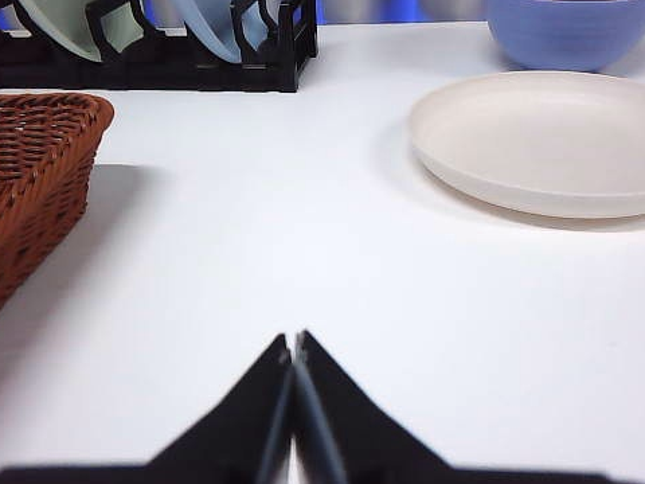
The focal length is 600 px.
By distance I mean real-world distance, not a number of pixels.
Kindly provide the distance between point (587, 346) and point (15, 63). Round it.
Answer: 0.57m.
Distance from point (641, 67) to the black dish rack at (124, 53)? Round it.
Answer: 0.48m.
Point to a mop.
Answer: Not visible.
Is the separation between point (4, 84) and the camera under 0.87m? Answer yes or no.
Answer: Yes.
